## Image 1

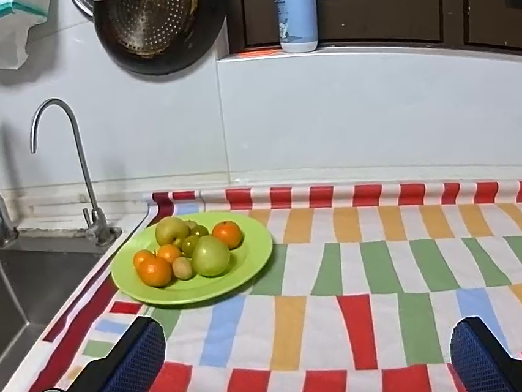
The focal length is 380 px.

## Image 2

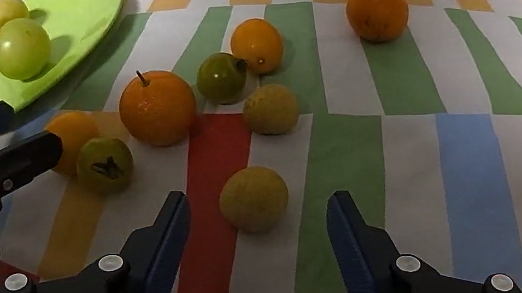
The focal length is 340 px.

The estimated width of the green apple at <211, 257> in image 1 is 4.9 cm.
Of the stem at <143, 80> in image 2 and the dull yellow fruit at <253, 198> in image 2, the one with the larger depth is the stem.
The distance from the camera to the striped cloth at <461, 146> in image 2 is 15.5 cm.
